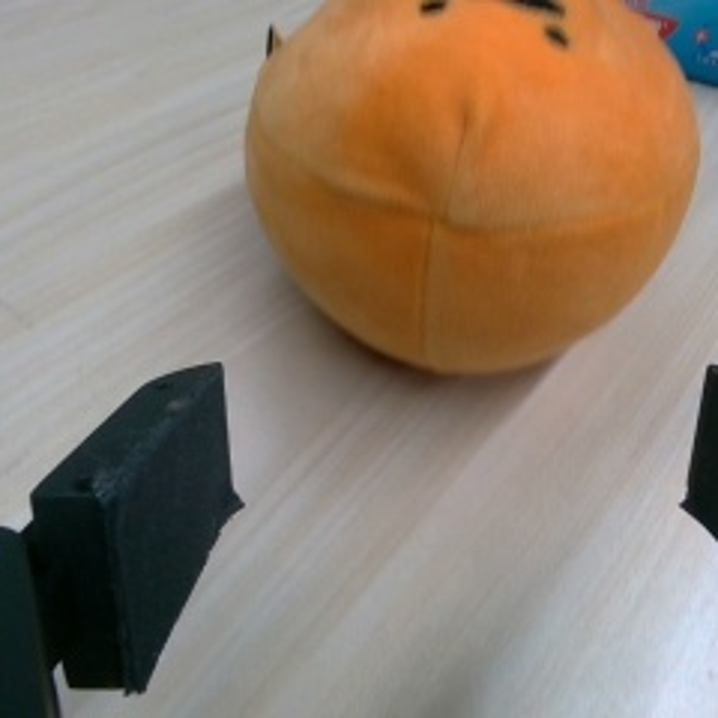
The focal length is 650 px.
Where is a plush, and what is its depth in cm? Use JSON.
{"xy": [471, 133], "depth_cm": 13.0}
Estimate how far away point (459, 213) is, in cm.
13.7
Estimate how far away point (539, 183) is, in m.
0.135
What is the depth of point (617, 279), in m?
0.158
